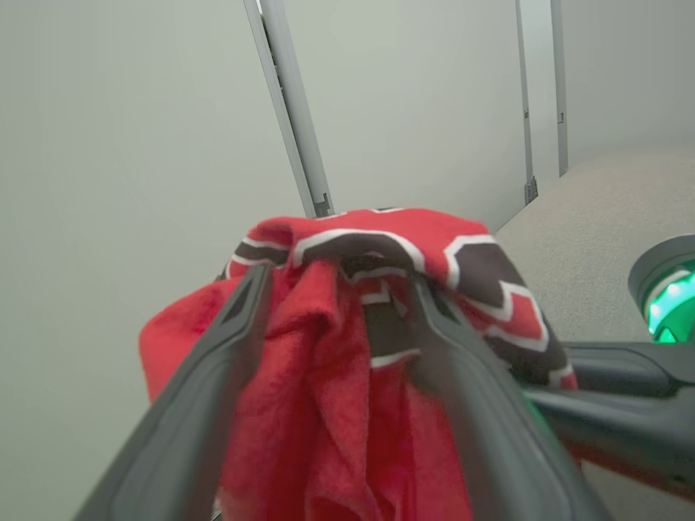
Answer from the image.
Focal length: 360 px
Input: how far is point column 342, row 151 from point column 481, row 283 in real life
Output: approx. 0.685 m
Input: how far is point column 15, row 302 from point column 480, row 404 in real life
Output: approx. 0.537 m
Input: how far is point column 634, row 463 from point column 67, row 260 in real life
Output: approx. 0.552 m
Input: For point column 15, row 302 and point column 342, row 151, whose distance to the camera is larger?
Output: point column 342, row 151
Input: Compute the depth of point column 480, row 404 in camera coordinates.
Output: approx. 0.066 m
Input: Depth of point column 481, row 283 from the viewer?
Output: approx. 0.088 m
Input: Which is closer to where the photo was taken from, point column 548, row 293 or point column 634, row 463?
Output: point column 634, row 463
Input: distance camera point column 67, row 260
Output: approx. 0.436 m
